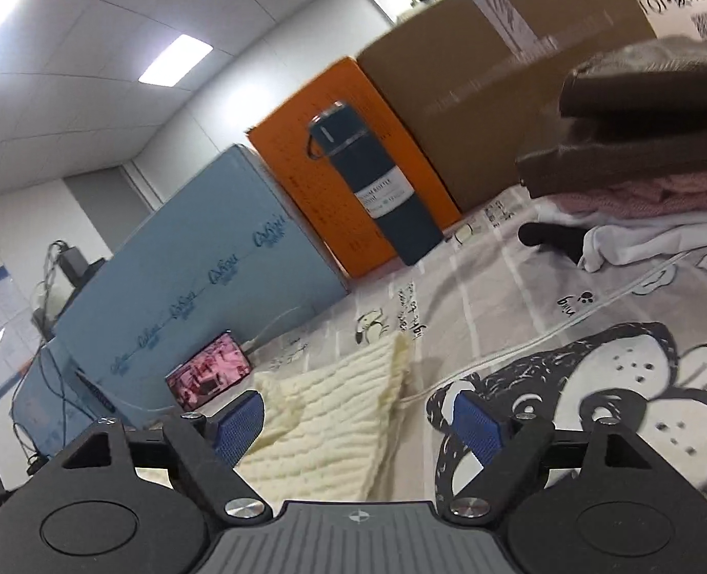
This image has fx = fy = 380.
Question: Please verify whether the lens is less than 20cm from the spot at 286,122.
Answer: No.

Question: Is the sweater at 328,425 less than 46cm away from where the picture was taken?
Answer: Yes.

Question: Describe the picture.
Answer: A tilted view past a dark gripper shows a bed with a cartoon-print sheet, a cream cloth, a phone, a dark bottle, folded clothes and several boxes behind.

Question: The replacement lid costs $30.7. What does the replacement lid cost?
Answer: $30.7

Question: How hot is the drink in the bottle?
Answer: Can't tell from the photo

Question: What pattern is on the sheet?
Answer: Black and white cartoon dogs

